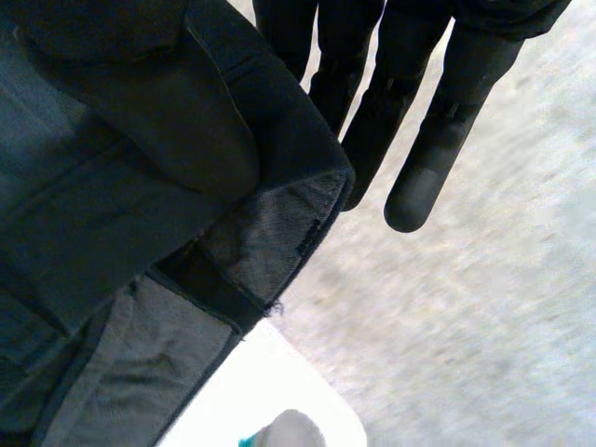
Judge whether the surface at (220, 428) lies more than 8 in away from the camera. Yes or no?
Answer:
yes
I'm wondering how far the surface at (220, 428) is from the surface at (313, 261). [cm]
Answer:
About 31.7 cm apart.
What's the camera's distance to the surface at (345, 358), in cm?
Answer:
Approximately 68.8 cm.
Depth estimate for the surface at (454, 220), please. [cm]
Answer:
It's roughly 60.8 cm from the lens.
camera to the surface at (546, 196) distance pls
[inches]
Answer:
Roughly 22.5 in.
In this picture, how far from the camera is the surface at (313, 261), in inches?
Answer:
Close to 26.6 in.
